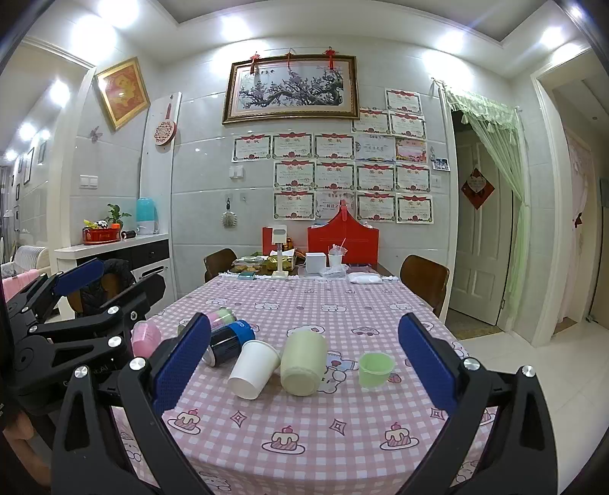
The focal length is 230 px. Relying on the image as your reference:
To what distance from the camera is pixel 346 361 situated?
425 millimetres

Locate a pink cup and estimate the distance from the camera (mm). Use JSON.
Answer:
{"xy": [147, 337], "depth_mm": 368}

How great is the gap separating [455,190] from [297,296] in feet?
4.620

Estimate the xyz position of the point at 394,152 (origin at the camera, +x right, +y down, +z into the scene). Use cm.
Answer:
(61.8, -65.6, 142.4)

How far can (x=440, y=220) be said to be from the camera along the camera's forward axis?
145.9 cm

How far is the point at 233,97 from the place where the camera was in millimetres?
1440

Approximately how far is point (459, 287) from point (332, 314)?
2.202 meters

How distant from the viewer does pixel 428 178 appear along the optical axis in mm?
1427

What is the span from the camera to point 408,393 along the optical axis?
1.018 ft

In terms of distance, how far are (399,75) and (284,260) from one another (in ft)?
5.305

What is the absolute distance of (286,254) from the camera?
1.212 meters

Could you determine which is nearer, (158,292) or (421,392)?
(158,292)

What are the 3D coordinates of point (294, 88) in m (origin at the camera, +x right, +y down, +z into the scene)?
(-0.070, -1.144, 1.397)

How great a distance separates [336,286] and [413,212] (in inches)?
35.99

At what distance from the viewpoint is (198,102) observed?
1474 millimetres

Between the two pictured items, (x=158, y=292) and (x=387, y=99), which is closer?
(x=158, y=292)

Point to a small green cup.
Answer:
(376, 368)

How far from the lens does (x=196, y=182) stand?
1.564 meters

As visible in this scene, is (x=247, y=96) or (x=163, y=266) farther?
(x=163, y=266)
